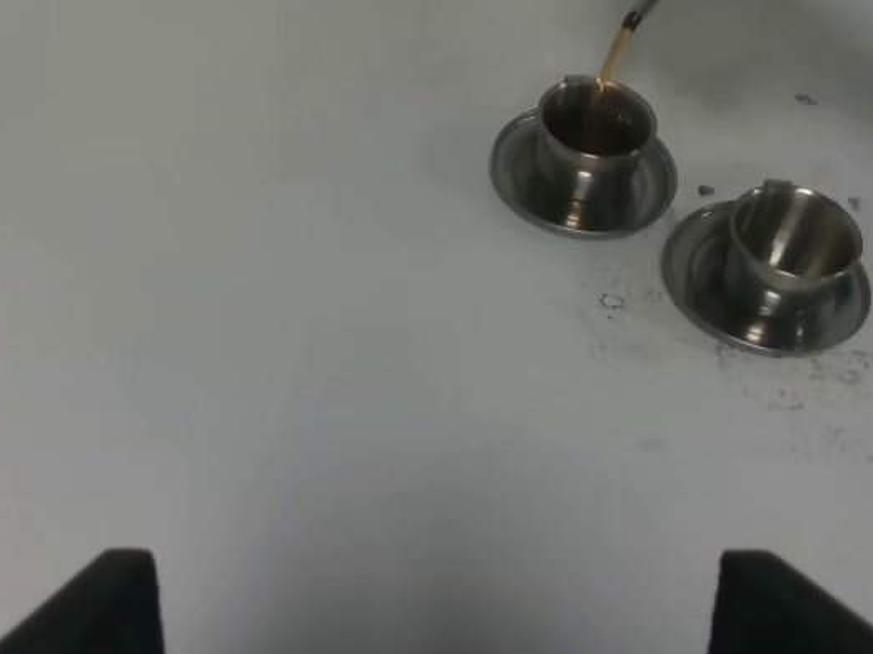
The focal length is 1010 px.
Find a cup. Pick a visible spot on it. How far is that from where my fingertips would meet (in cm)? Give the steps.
Where the fingertips would meet: at (444, 585), depth ≈ 12.4 cm
Cup: at (795, 239), depth ≈ 46.7 cm
Ahead = object depth - fingertip depth = 46.7 - 12.4 = 34.3 cm
Right of the fingertips ≈ 17.0 cm
Down from the fingertips ≈ -7.6 cm
Total distance = sqrt(ahead^2 + right^2 + down^2) = sqrt(34.3^2 + 17.0^2 + (-7.6)^2) = 39.0 cm
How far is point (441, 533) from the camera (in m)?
0.390
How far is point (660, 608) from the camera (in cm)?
37.7
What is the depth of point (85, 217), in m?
0.480
